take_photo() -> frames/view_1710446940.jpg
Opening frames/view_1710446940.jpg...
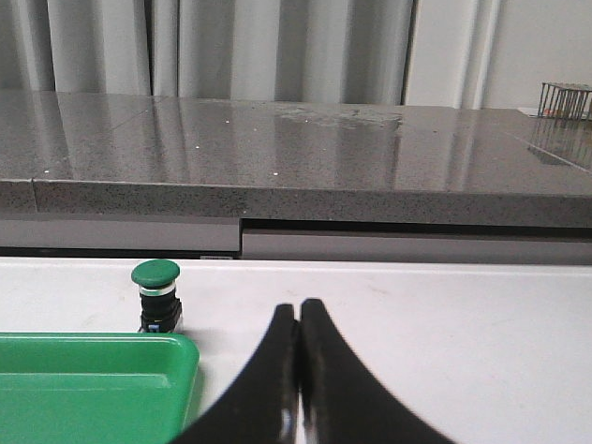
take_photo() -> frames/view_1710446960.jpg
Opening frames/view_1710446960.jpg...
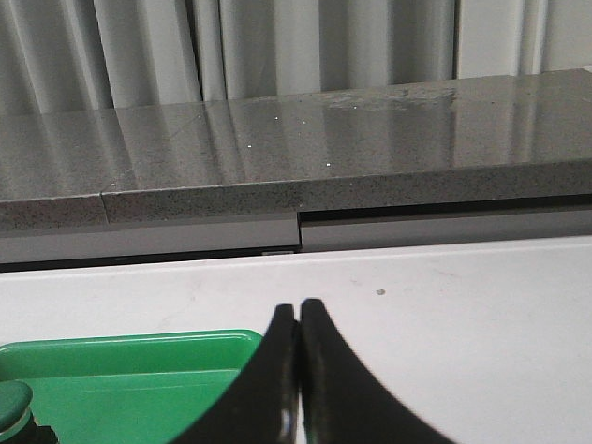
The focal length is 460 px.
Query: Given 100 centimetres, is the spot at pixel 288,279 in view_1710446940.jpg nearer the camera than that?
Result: yep
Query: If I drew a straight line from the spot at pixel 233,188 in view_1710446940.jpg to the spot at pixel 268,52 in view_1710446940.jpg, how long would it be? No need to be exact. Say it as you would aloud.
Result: sixty-four centimetres
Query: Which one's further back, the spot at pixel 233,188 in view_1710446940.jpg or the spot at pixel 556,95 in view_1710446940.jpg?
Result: the spot at pixel 556,95 in view_1710446940.jpg
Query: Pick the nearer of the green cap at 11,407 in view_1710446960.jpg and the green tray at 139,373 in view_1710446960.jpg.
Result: the green cap
